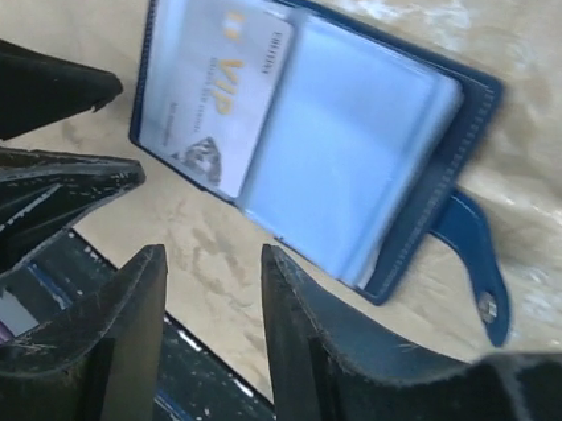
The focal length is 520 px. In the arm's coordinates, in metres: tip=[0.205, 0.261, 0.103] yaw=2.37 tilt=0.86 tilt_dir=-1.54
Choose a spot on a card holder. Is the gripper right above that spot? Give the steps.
Card holder: at (329, 127)
Where the gripper would land: (340, 190)
Error right in the image ≈ -0.006 m
Error up in the image ≈ 0.025 m
Image right, in the arm's axes = (cos(yaw), sin(yaw)) = (cos(2.37), sin(2.37)) = (-0.717, 0.697)
Image up, in the arm's axes = (-sin(yaw), cos(yaw)) = (-0.697, -0.717)
Move = error right * image right + error up * image up = -0.006 * (-0.717, 0.697) + 0.025 * (-0.697, -0.717) = (-0.013, -0.022) m
Target = tip + move = (0.205, 0.261) + (-0.013, -0.022) = (0.192, 0.239) m
Distance to move = sqrt((-0.013)^2 + (-0.022)^2) = 0.026 m
Lined up (within 0.02 m)? 0.026 >= 0.02, so no
